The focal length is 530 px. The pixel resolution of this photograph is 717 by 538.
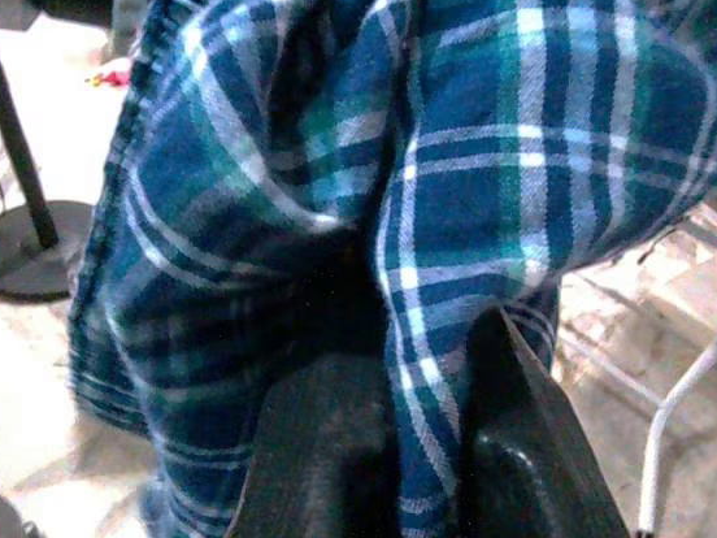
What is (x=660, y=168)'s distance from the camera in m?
0.066

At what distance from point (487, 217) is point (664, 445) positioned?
118.3cm

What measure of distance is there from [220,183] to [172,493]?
0.198 feet

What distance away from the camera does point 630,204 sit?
2.55 inches

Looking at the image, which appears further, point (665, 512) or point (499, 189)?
point (665, 512)

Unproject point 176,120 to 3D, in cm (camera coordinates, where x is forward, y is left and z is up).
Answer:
(6.2, 2.2, 1.8)

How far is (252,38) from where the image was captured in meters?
0.061

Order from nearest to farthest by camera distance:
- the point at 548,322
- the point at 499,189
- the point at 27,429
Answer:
the point at 499,189 < the point at 548,322 < the point at 27,429

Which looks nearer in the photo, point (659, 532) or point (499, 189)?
point (499, 189)

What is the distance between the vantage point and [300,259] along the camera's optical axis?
2.66 inches

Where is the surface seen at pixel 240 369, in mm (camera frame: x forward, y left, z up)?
(78, 18, -15)

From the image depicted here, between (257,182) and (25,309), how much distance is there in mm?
1112

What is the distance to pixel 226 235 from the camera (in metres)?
0.063

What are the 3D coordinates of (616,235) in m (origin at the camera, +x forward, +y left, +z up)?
(0.065, -0.032, 0.004)

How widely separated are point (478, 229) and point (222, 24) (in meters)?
0.039

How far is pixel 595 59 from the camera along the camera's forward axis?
0.061 metres

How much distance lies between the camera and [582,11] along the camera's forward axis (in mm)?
61

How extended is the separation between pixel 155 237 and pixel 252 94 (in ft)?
0.070

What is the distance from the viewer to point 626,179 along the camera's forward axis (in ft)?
0.211

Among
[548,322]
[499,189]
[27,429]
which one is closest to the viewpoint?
[499,189]

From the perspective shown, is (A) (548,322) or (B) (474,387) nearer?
(B) (474,387)

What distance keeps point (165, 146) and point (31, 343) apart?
1.057 m

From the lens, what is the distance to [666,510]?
3.081 ft
